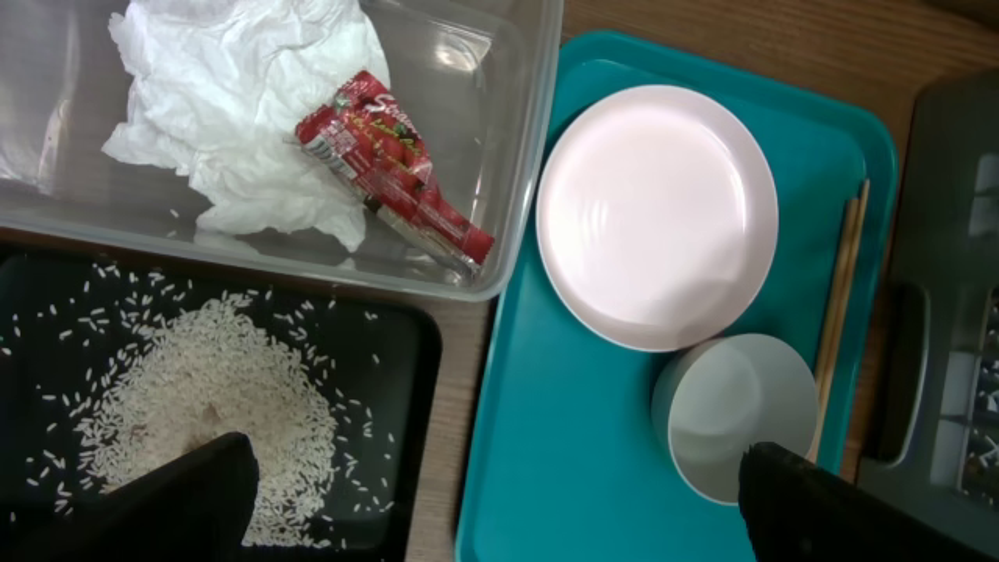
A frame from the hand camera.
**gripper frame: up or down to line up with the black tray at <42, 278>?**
Down.

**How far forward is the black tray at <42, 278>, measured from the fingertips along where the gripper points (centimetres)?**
19.6 centimetres.

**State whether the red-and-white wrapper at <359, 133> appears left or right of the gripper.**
Left.

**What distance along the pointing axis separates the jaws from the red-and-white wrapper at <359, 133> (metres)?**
0.230 metres.

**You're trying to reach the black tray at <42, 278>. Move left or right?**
Left.

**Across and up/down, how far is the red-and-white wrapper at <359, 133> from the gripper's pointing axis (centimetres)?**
Left by 8.1 centimetres and up by 2.1 centimetres.

